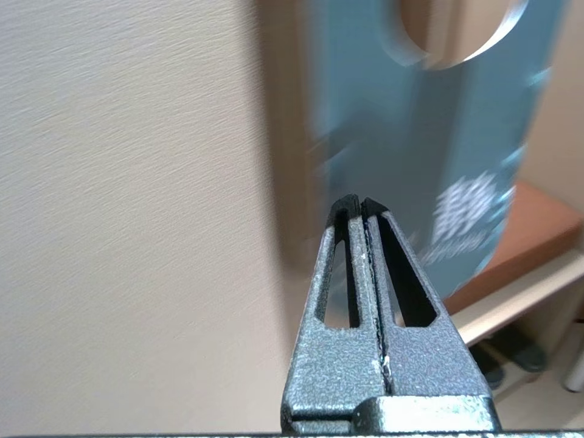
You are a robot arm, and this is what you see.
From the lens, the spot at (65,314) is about 16.9 cm away.
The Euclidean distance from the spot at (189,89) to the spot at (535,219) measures 80.2 cm.
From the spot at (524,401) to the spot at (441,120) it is 111.6 cm.
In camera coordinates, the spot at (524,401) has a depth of 95.9 cm.
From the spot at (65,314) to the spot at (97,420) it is 7.4 cm.
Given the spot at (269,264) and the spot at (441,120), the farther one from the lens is the spot at (269,264).
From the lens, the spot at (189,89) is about 14.6 cm away.
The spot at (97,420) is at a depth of 20.7 cm.
